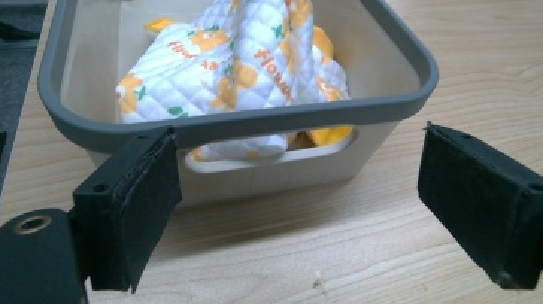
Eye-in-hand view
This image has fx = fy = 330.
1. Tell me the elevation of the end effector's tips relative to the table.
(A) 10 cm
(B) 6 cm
(A)
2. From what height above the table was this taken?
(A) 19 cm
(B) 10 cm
(A)
